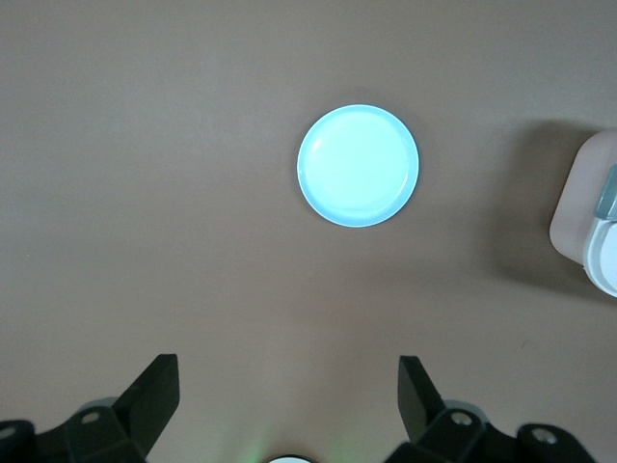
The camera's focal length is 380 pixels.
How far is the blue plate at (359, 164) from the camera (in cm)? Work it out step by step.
True size ≈ 18.6 cm
Edge pixels: (358, 105), (358, 227)
Size in pixels = 227 − 105 = 122 px
Depth = focal length × true size / size in pixels = 380 × 18.6 / 122 = 57.9 cm
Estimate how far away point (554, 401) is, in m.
0.646
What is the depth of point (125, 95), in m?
0.601
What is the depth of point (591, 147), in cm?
51.8
